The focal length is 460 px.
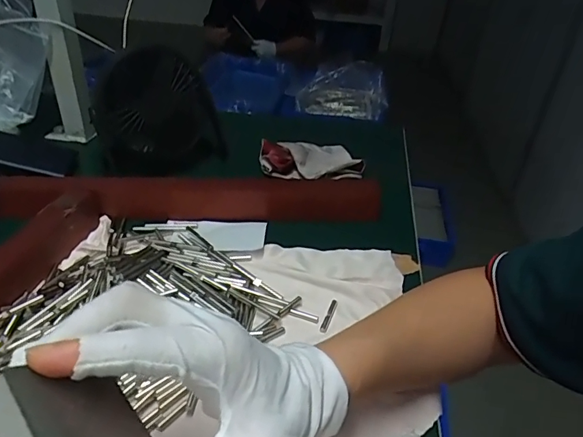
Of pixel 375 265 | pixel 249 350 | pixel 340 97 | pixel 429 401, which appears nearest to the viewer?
pixel 249 350

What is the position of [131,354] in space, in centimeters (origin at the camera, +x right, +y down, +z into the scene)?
(-6.2, 5.3, 17.7)

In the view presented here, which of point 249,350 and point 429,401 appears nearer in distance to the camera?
point 249,350

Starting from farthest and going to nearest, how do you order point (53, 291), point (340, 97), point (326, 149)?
point (340, 97) > point (326, 149) > point (53, 291)

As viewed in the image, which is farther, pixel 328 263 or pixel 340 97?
pixel 340 97

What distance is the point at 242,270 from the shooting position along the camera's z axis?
0.41m

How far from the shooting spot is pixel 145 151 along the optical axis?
0.53m

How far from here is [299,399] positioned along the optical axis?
213 mm

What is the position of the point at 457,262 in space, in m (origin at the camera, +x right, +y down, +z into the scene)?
(0.586, 0.156, 1.613)

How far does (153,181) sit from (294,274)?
0.588 ft

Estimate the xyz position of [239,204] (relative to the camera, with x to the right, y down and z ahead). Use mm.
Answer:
(-55, -15, 478)

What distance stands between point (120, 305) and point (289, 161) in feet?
1.26

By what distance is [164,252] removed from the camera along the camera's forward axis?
0.42 metres

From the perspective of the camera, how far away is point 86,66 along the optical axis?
56.6 cm

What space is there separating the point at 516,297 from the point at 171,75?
0.43 meters

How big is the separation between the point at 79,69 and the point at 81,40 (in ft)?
0.11

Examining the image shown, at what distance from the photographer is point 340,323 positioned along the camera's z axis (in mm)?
372

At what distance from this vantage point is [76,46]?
547 millimetres

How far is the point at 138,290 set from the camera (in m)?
0.20

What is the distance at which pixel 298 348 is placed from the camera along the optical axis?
256mm

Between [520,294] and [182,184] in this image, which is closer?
[520,294]

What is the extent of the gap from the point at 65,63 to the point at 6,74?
8.7 centimetres

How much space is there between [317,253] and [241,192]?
101mm
